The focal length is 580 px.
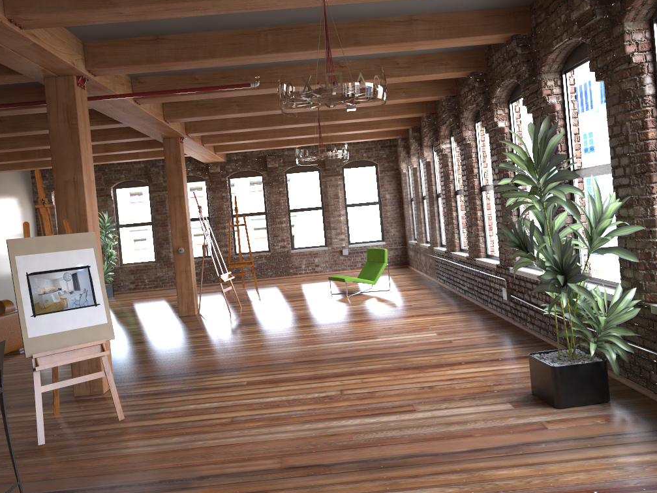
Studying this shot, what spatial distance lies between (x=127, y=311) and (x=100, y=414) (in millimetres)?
6640

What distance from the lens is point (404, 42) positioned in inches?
218

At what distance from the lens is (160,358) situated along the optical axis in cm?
698

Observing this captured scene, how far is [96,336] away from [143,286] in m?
10.4

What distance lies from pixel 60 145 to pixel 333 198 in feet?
31.8

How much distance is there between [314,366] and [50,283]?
262 cm

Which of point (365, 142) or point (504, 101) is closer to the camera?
point (504, 101)

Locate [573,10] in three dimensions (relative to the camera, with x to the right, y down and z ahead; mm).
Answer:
(1867, -1792, 4324)

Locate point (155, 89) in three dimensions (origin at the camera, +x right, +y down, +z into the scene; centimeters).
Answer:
(-210, -191, 693)

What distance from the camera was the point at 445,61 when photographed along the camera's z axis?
7013 mm

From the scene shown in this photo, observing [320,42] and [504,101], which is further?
[504,101]

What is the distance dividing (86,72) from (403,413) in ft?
13.9

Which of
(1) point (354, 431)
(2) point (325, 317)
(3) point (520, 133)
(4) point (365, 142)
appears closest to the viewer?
(1) point (354, 431)

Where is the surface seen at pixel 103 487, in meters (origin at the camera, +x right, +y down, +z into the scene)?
(-1.37, 1.46, 3.59)

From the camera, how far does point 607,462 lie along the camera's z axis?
3317mm

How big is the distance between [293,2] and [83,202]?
9.30 feet

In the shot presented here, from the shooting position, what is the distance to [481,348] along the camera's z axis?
607 cm

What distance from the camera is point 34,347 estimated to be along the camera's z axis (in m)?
4.53

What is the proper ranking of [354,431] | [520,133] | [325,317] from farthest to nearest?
[325,317] → [520,133] → [354,431]

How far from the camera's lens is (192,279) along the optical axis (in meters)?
10.0

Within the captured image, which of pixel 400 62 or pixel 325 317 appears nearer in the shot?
pixel 400 62

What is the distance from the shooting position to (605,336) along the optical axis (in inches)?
166

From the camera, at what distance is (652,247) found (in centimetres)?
414
